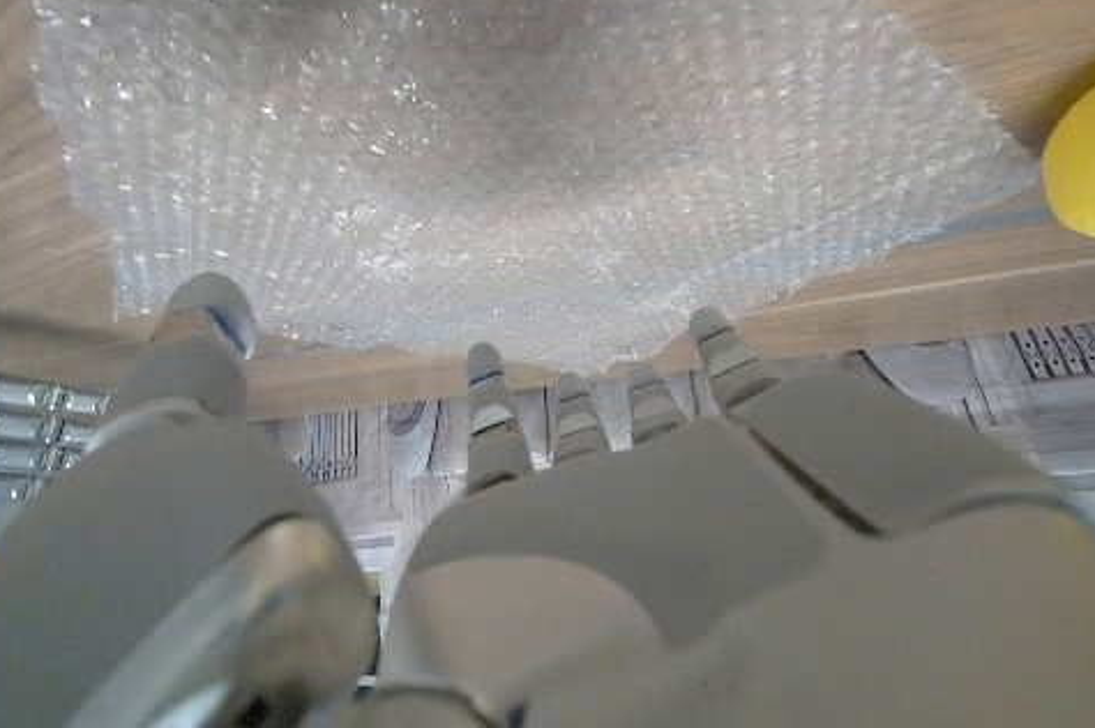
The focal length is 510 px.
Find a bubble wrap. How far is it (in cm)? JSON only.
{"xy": [526, 125], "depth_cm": 22.0}
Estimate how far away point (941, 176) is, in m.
0.257
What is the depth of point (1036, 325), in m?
0.471
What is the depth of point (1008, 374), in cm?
48.4
